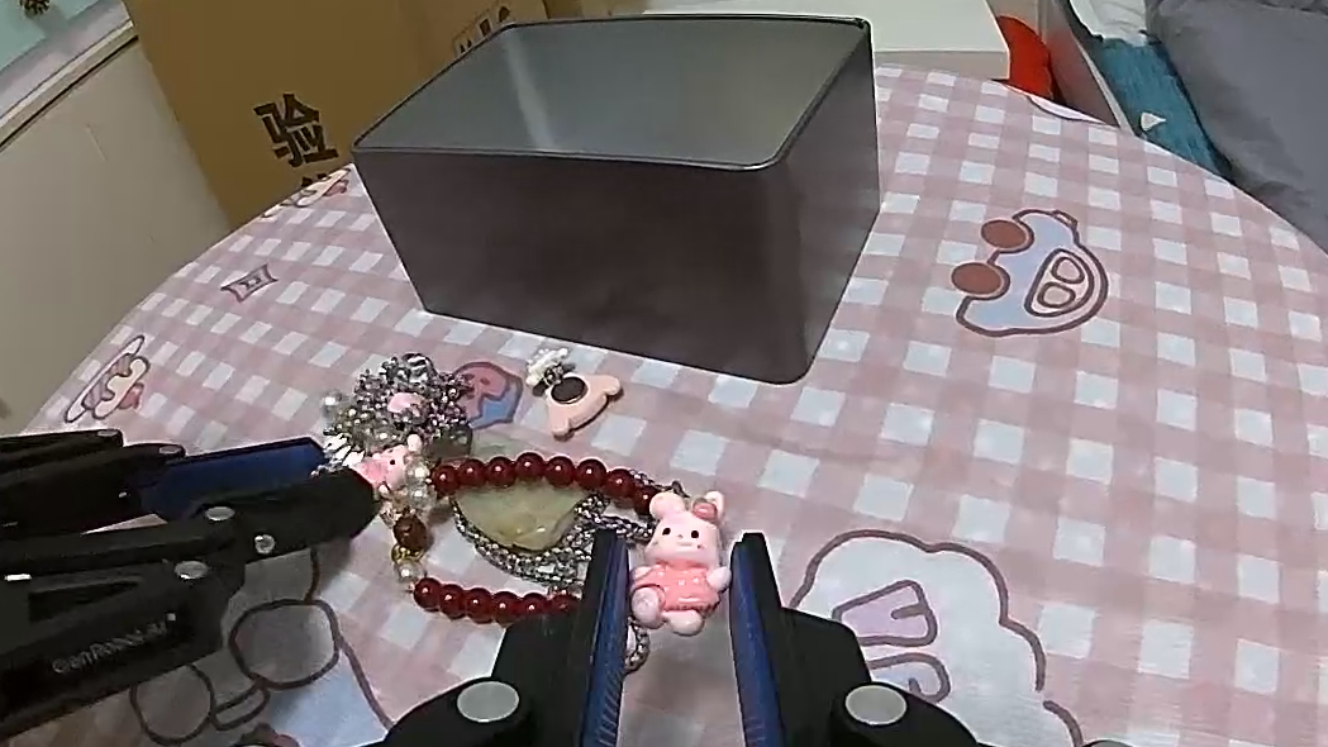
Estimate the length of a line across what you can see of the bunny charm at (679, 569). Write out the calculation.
Physical size ≈ 2.3 cm
Edges: (678, 633), (682, 495)
Size in the image = √((682 − 678)² + (633 − 495)²) = 138 px
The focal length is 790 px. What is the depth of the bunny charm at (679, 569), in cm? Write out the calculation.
Depth = focal length × physical size ÷ size in the image = 790 × 2.3 ÷ 138 = 13.2 cm
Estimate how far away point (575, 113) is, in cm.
20.2
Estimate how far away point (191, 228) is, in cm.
95.9
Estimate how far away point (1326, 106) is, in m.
0.596
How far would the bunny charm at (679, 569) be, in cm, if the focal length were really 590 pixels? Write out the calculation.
Depth = focal length × physical size ÷ size in the image = 590 × 2.3 ÷ 138 = 9.8 cm
